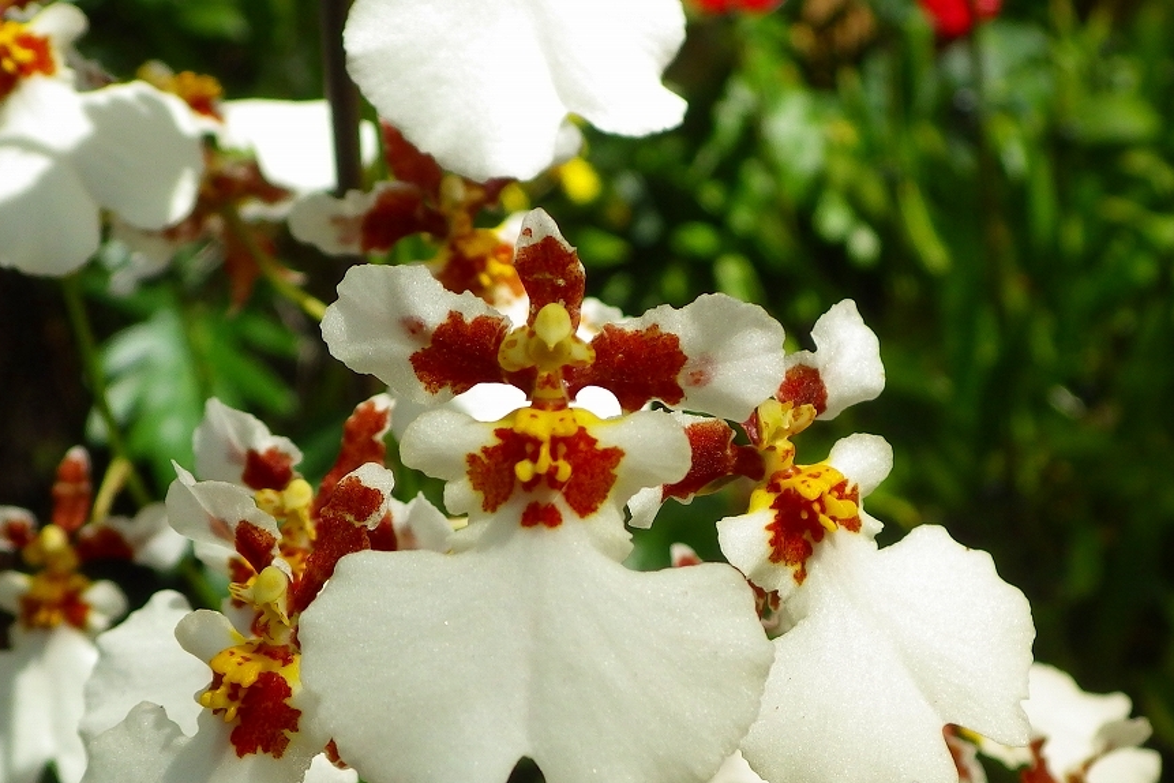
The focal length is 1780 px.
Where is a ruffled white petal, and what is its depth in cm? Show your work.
Position in the image: (532, 673)
Endpoints: (306, 665), (758, 686)
Span in the image = sqrt((758 - 306)**2 + (686 - 665)**2) = 452 px
Real span ~ 2.9 cm
Distance from the camera = focal length * real span / span in the image = 1780 * 2.9 / 452 = 11.4 cm
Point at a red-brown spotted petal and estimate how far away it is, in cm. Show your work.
Position in the image: (690, 359)
Endpoints: (566, 373), (781, 353)
Span in the image = sqrt((781 - 566)**2 + (373 - 353)**2) = 216 px
Real span ~ 1.5 cm
Distance from the camera = focal length * real span / span in the image = 1780 * 1.5 / 216 = 12.4 cm
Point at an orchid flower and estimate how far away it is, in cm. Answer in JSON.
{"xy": [537, 554], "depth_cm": 11.9}
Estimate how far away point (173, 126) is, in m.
0.151
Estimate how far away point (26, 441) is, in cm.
31.6
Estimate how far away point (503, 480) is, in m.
0.121
